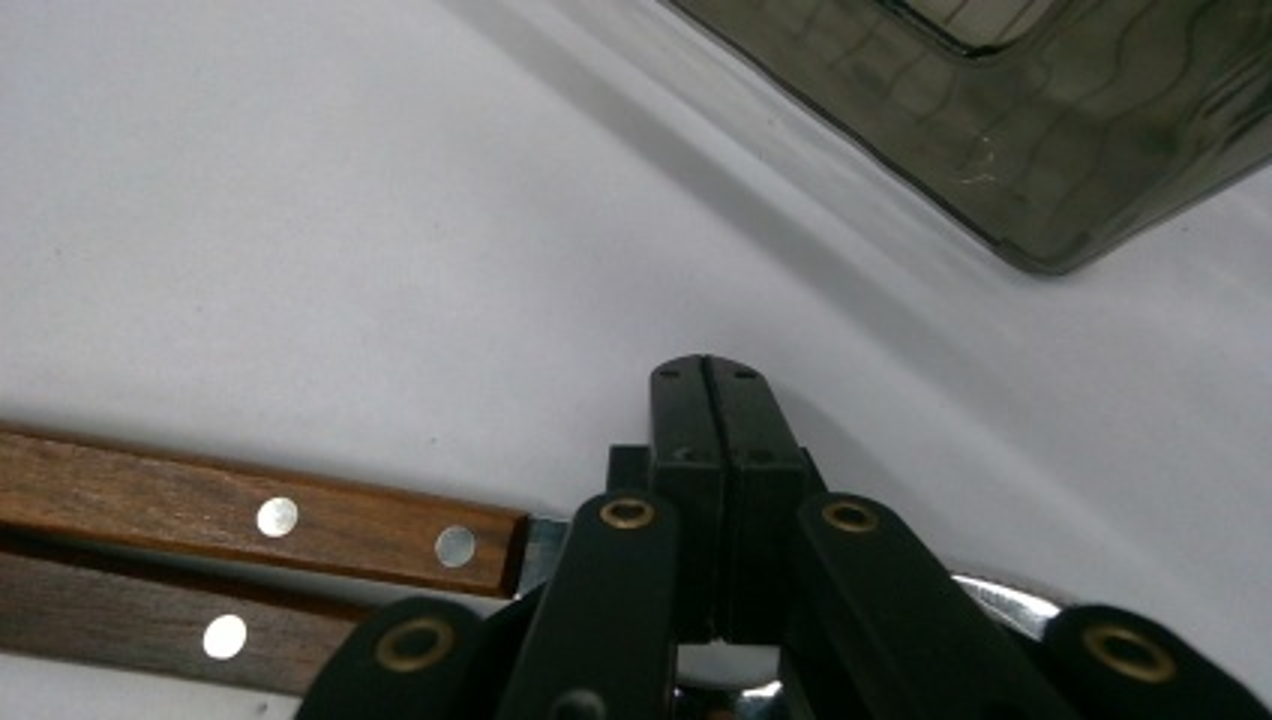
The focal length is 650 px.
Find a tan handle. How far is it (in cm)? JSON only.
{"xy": [157, 502], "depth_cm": 9.8}
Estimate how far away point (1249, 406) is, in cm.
11.2
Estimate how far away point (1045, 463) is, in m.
0.11
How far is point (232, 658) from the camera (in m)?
0.10
